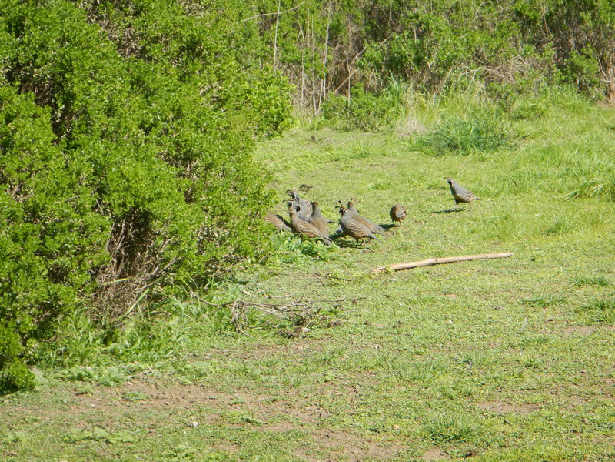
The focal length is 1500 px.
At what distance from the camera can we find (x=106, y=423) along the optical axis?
9.43 meters

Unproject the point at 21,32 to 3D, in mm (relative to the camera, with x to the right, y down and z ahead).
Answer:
(-2200, -1521, 11547)

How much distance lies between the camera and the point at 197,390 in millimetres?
10359

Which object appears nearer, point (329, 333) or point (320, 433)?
point (320, 433)

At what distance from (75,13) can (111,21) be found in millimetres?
2310

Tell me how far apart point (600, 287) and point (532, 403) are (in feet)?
14.2

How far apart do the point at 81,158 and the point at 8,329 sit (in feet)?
6.17

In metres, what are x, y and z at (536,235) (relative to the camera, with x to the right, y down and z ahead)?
(2.66, 0.05, 17.48)

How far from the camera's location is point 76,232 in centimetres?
1023

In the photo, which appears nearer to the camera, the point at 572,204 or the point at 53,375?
the point at 53,375

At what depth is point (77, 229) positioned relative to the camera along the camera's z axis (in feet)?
33.8

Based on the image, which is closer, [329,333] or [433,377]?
[433,377]

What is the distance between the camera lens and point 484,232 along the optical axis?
17828 millimetres

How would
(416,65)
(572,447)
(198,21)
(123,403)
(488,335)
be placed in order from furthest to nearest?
(416,65)
(198,21)
(488,335)
(123,403)
(572,447)

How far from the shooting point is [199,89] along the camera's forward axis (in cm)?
1588

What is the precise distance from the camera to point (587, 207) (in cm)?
1936

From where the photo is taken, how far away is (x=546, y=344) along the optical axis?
1129 centimetres

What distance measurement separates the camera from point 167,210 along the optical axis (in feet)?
36.9

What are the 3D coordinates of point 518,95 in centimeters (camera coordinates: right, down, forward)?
(460, -296, 3275)

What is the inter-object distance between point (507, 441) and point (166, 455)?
1.96 meters

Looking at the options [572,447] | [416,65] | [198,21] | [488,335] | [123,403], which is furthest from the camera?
[416,65]

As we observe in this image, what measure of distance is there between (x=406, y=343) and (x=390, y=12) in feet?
76.7

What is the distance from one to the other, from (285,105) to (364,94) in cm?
410
